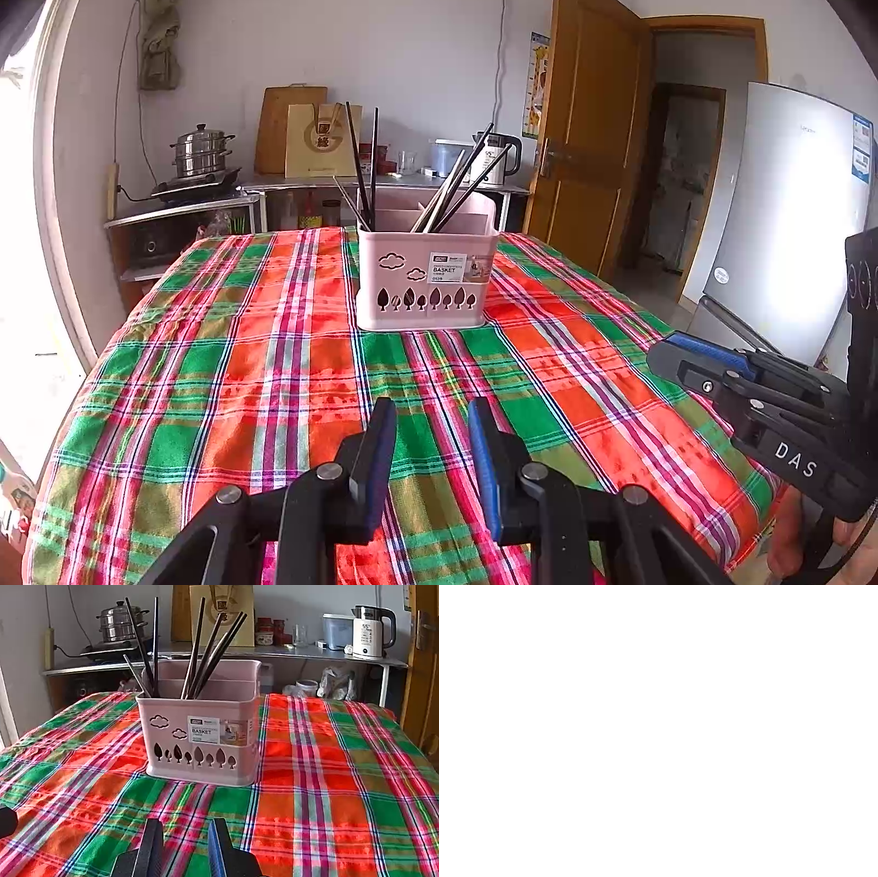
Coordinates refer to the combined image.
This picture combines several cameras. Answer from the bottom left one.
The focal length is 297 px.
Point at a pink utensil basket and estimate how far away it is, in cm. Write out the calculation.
Position in the image: (202, 740)
Opposite edges: (141, 721), (257, 723)
Size in the image = √((257 − 141)² + (723 − 721)²) = 116 px
Actual size ≈ 14.5 cm
Distance = focal length × actual size ÷ size in the image = 297 × 14.5 ÷ 116 = 37.1 cm
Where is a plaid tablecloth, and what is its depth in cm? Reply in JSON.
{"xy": [354, 825], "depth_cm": 27.1}
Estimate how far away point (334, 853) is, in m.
0.245
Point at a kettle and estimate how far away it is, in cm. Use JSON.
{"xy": [370, 631], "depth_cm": 99.4}
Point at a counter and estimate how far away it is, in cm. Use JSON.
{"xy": [281, 653], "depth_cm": 121.3}
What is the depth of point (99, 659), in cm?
143.3
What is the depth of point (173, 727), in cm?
36.2
